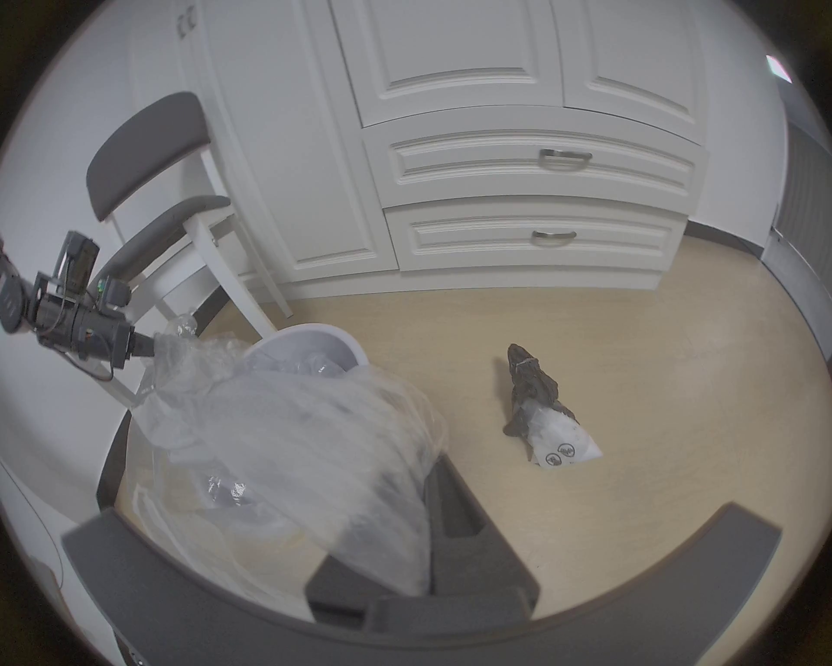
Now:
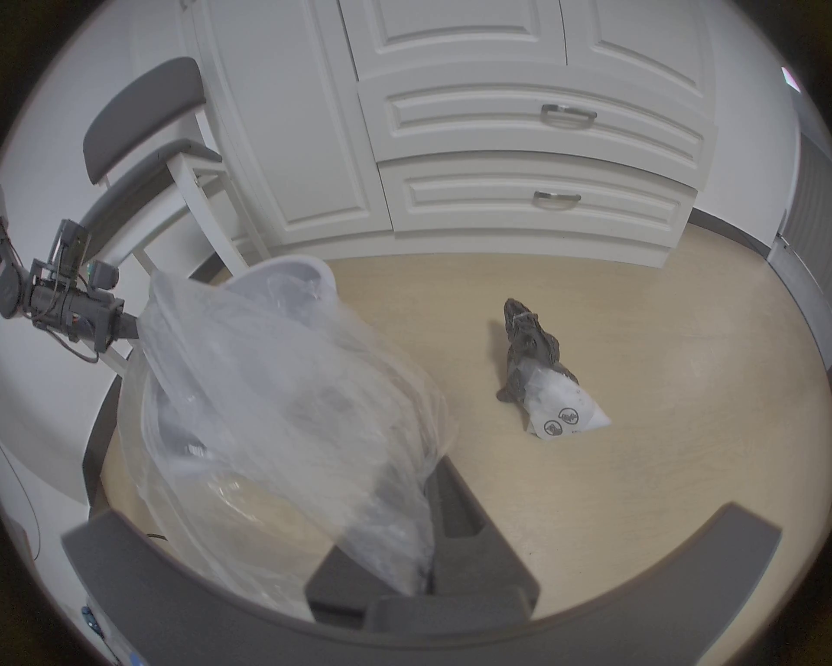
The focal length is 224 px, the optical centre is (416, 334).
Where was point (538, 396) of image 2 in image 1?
[540, 433]
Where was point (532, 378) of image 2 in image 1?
[534, 416]
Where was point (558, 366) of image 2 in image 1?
[557, 405]
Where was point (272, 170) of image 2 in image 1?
[280, 212]
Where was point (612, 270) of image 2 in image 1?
[608, 298]
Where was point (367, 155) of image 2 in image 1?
[373, 200]
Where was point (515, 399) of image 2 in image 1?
[519, 434]
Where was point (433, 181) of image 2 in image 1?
[437, 225]
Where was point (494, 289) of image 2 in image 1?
[497, 326]
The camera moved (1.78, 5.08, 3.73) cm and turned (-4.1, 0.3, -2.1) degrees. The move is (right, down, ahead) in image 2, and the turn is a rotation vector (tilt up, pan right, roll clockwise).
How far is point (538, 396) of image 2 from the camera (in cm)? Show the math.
Same point in image 1: (540, 433)
Lens distortion: too large to triangulate
Depth by eye ≈ 26.4 cm
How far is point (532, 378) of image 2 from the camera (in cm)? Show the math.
Same point in image 1: (534, 416)
Lens distortion: too large to triangulate
Depth by eye ≈ 27.8 cm
